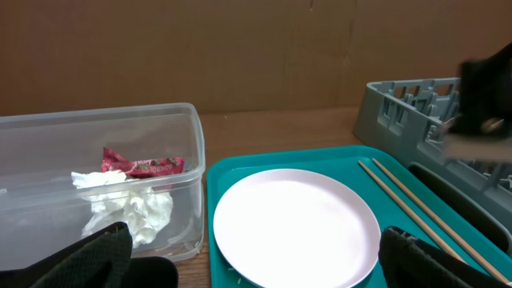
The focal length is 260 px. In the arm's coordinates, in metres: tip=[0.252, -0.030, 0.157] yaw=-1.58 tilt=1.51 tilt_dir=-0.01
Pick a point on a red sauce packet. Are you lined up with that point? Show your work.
Red sauce packet: pixel (141, 169)
Going straight down, the gripper lands: below the image
Gap right in the image ~ -0.149 m
Gap up in the image ~ 0.215 m
Image right, in the arm's axes = (cos(yaw), sin(yaw)) = (cos(-1.58), sin(-1.58)) = (-0.009, -1.000)
Image up, in the arm's axes = (-sin(yaw), cos(yaw)) = (1.000, -0.009)
Move = gap right * image right + gap up * image up = -0.149 * (-0.009, -1.000) + 0.215 * (1.000, -0.009) = (0.216, 0.147) m
New position = tip + move = (0.252, -0.030) + (0.216, 0.147) = (0.468, 0.117) m
Length of the move = sqrt(0.216**2 + 0.147**2) = 0.261 m
Lined up (within 0.02 m)? 0.261 >= 0.02, so no
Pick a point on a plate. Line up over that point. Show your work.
Plate: pixel (298, 230)
Going straight down, the gripper lands: below the image
Gap right in the image ~ 0.053 m
Gap up in the image ~ 0.147 m
Image right, in the arm's axes = (cos(yaw), sin(yaw)) = (cos(-1.58), sin(-1.58)) = (-0.009, -1.000)
Image up, in the arm's axes = (-sin(yaw), cos(yaw)) = (1.000, -0.009)
Move = gap right * image right + gap up * image up = 0.053 * (-0.009, -1.000) + 0.147 * (1.000, -0.009) = (0.147, -0.054) m
New position = tip + move = (0.252, -0.030) + (0.147, -0.054) = (0.399, -0.084) m
Length of the move = sqrt(0.147**2 + (-0.054)**2) = 0.157 m
Lined up already (within 0.02 m)? 0.157 >= 0.02, so no
